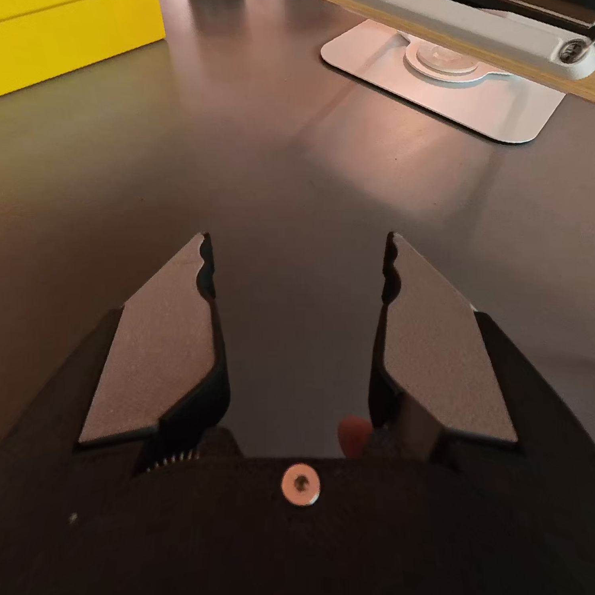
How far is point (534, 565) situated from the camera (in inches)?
1.81

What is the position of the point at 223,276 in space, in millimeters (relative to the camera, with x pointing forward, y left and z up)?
(197, 45, 14)

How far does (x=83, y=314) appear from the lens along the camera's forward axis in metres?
0.18

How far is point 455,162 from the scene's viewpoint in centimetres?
24.8

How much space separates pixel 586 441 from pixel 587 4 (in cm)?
23.5

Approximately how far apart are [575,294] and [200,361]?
0.23m

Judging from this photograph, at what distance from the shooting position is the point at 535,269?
0.21 meters

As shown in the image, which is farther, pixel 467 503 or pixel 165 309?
pixel 165 309

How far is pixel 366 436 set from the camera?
16.2 cm

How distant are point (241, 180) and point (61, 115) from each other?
0.566ft

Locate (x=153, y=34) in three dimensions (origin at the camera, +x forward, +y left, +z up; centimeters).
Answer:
(30.7, 15.0, 27.4)

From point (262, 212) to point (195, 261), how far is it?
121 mm

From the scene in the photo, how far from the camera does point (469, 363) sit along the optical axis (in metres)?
0.08

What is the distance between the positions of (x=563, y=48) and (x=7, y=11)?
383 mm

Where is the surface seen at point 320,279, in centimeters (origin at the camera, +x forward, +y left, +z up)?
(19.9, -1.4, 1.3)

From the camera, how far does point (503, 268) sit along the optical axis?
0.675 ft

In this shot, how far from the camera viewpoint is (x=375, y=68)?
0.30m

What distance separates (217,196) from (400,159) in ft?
0.48

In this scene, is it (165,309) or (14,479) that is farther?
(165,309)

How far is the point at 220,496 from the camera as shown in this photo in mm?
52
